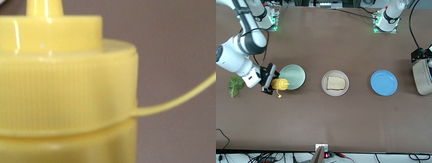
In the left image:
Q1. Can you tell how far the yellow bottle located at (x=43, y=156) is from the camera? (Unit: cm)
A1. The yellow bottle located at (x=43, y=156) sits about 6.9 cm away.

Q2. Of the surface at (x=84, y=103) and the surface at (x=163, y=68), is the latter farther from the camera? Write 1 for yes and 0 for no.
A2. 1

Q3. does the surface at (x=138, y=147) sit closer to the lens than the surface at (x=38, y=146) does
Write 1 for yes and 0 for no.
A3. 0

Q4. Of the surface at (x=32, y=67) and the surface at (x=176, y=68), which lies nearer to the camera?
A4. The surface at (x=32, y=67) is closest.

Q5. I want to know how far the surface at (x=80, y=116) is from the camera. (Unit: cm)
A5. Close to 7.0 cm.

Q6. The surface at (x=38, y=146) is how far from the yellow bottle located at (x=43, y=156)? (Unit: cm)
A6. Around 0.3 cm.

